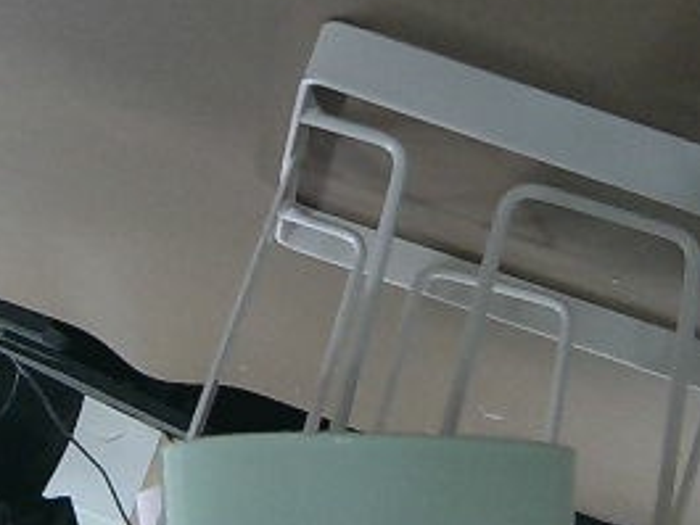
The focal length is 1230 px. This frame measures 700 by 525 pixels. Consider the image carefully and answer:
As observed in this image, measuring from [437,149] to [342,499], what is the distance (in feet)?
0.400

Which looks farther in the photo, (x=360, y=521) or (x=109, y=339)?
(x=109, y=339)

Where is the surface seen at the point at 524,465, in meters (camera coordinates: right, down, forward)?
(0.027, 0.032, 0.200)

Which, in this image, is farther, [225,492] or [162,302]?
[162,302]

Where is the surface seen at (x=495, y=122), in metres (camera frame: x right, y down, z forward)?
(0.028, -0.028, 0.242)

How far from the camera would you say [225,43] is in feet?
0.901

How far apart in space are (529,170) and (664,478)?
0.249ft

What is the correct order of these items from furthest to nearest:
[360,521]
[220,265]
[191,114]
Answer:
[220,265] > [191,114] > [360,521]

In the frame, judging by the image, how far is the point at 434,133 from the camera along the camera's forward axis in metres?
0.286

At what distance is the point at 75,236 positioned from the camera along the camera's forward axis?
500mm

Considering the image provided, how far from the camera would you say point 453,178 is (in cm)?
31.0

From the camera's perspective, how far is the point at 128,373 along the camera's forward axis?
75.4 cm

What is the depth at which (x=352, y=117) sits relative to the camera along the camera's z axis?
0.961 ft

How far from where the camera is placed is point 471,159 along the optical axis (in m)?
0.295

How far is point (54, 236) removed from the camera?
0.512 meters

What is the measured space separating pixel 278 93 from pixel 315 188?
0.196ft

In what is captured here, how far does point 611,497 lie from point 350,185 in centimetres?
37.8

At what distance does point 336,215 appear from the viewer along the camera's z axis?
14.36 inches

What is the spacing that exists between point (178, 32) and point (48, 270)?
13.11 inches

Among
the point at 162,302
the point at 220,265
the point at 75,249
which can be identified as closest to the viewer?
the point at 220,265

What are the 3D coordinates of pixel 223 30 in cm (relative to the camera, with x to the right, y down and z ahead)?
(-2.8, -5.1, 26.7)

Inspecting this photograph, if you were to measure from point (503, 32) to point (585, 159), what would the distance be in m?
0.031

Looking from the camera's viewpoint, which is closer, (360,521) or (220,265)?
(360,521)
